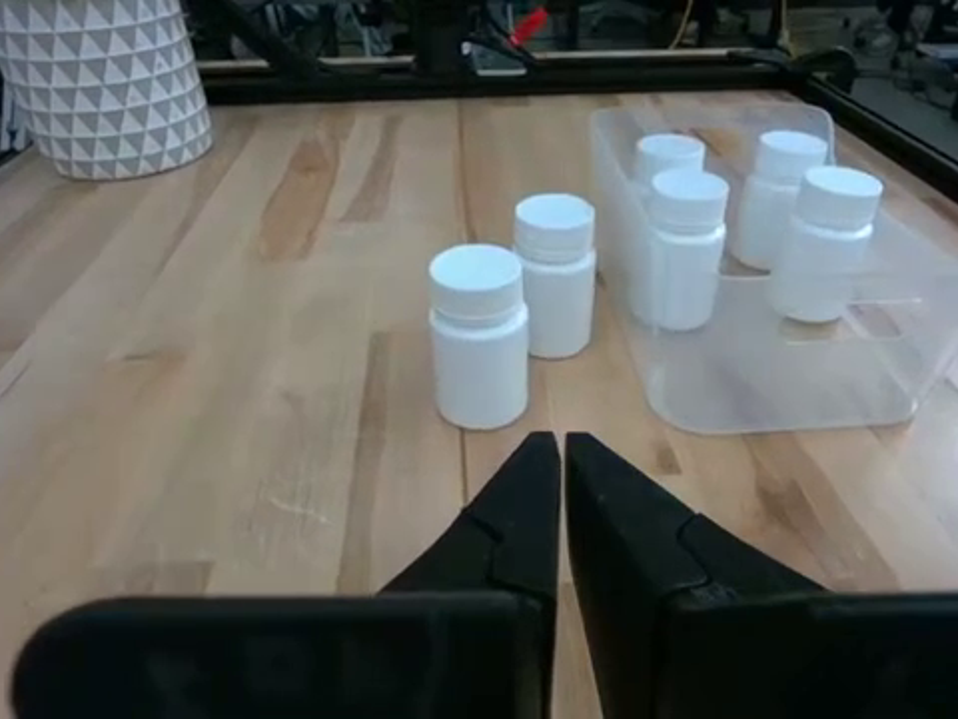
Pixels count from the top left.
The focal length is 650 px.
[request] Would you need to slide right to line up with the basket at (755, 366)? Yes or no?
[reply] Yes.
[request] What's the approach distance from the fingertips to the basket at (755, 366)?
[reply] 138 mm.
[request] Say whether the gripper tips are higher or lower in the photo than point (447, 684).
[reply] Higher.
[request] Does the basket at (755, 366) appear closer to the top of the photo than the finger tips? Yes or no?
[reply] Yes.
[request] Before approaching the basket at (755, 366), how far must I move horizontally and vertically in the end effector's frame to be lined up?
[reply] Right 83 mm, then down 36 mm.
